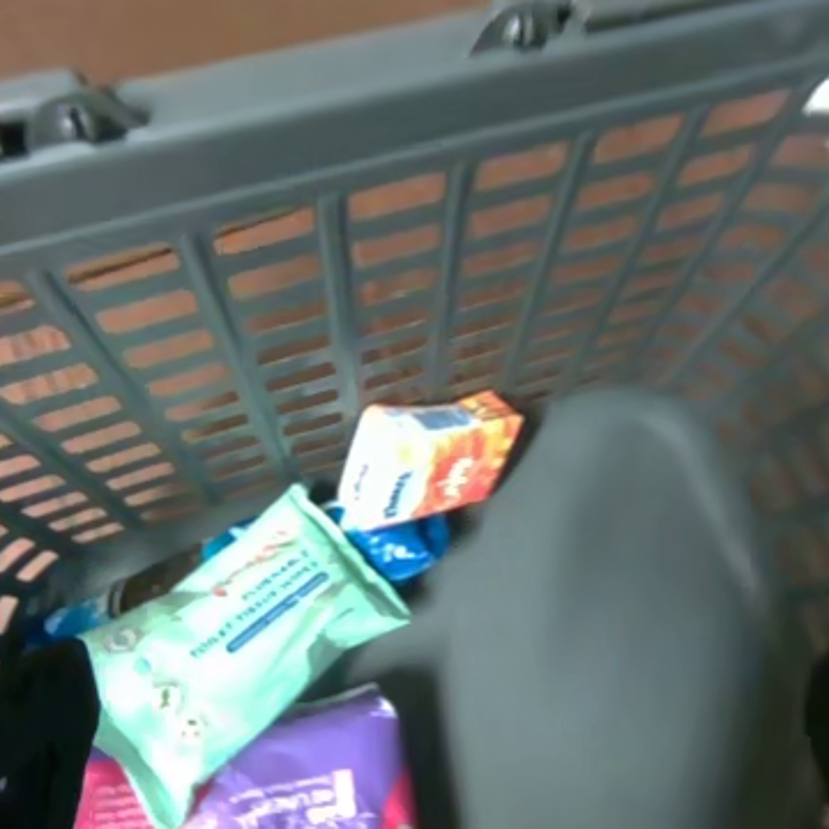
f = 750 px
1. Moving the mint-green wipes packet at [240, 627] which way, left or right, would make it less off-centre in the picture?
Right.
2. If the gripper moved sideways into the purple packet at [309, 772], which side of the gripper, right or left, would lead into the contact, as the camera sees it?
Left.
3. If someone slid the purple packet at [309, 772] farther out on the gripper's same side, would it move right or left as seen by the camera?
Left.
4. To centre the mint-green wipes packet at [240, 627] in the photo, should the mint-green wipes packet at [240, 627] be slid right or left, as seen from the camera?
Right.
